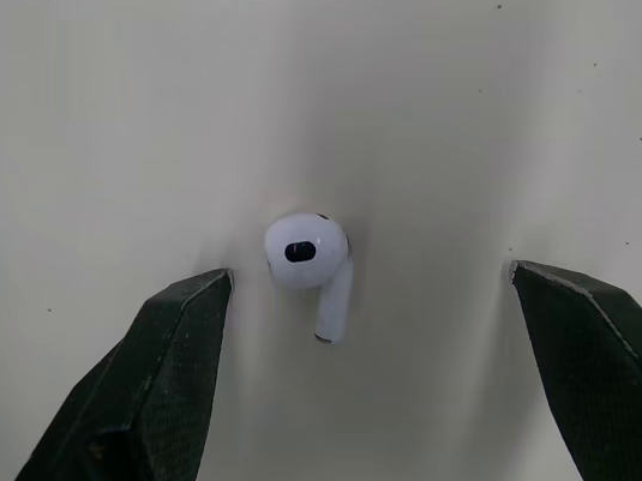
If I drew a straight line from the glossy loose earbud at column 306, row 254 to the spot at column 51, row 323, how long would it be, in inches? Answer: 2.5 inches
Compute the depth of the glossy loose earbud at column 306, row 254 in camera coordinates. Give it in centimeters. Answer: 9.8 centimeters
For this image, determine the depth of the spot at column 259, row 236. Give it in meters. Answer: 0.103 meters
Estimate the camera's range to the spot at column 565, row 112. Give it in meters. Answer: 0.095 meters
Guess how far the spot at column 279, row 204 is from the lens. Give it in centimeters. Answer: 10.1 centimeters
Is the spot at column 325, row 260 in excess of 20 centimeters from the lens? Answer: no
